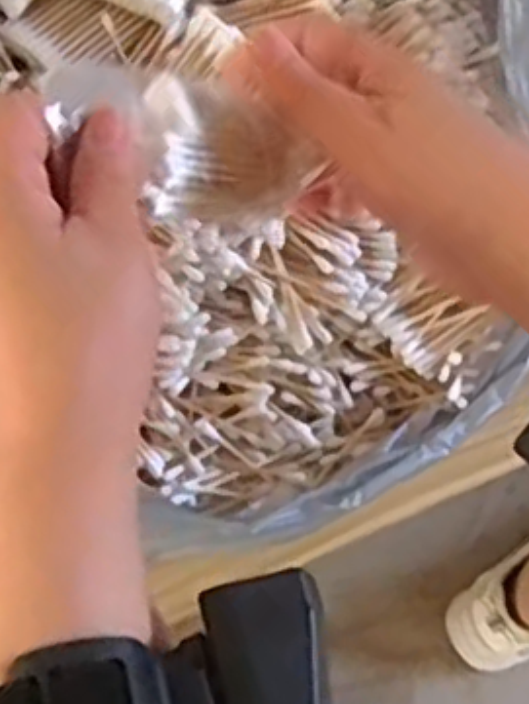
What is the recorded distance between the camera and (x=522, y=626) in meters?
0.955

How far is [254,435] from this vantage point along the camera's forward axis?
526mm

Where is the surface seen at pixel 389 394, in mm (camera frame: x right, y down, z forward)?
(61, 21, 543)

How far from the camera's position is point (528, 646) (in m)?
0.957

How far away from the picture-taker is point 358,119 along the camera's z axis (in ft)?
1.248

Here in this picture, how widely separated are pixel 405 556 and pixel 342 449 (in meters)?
0.566

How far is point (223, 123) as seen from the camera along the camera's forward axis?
16.08 inches

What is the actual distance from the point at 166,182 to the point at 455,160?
98mm

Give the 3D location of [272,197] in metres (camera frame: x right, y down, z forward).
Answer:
(0.003, -0.058, 0.417)

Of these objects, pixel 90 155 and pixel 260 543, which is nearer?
pixel 90 155

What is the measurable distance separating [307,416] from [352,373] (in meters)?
0.030

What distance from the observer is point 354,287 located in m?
0.524

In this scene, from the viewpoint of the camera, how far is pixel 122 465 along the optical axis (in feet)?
1.041

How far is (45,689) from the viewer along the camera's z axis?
0.280 metres

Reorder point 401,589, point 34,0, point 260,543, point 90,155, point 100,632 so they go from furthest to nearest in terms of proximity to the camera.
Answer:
point 401,589
point 34,0
point 260,543
point 90,155
point 100,632

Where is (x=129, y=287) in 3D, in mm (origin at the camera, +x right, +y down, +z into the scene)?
(-41, -20, 338)

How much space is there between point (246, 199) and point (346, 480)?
0.153 meters

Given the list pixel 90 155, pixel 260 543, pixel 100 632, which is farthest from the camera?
pixel 260 543

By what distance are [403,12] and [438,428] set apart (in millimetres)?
207

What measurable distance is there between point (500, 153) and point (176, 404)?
213 millimetres

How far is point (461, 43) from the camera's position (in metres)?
0.560

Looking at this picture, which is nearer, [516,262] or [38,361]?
[38,361]
